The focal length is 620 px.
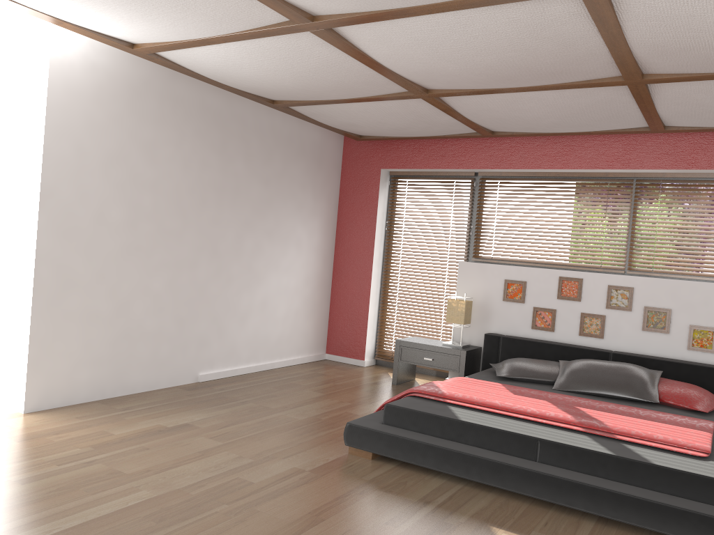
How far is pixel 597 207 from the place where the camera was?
5559 millimetres

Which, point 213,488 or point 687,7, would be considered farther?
point 213,488

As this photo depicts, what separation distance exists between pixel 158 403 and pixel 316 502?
1940 millimetres

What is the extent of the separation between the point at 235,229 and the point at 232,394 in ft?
4.76

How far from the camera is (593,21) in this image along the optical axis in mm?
2870

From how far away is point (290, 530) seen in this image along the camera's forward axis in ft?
8.59

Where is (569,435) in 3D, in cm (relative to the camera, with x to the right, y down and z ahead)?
(115, 91, 334)

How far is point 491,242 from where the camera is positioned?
612cm

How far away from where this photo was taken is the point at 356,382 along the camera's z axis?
5742mm

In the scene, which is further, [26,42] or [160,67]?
[160,67]

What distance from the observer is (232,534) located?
2537 millimetres

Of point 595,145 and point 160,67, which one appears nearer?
point 160,67

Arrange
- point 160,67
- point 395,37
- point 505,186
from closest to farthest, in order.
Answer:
point 395,37, point 160,67, point 505,186

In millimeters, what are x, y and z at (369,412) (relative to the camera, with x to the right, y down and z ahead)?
(98, 1099, 4696)

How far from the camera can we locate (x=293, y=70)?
13.0 ft

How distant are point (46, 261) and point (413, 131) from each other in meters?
3.19

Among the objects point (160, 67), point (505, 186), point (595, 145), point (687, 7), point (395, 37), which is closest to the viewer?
point (687, 7)

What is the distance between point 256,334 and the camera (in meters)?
5.79

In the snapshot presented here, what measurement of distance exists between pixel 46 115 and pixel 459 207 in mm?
3813

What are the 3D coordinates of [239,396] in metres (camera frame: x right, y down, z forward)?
(-0.92, 1.01, 4.85)

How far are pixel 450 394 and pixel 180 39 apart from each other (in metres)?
2.71

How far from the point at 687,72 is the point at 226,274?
12.2 ft

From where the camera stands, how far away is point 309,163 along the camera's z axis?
20.6 feet
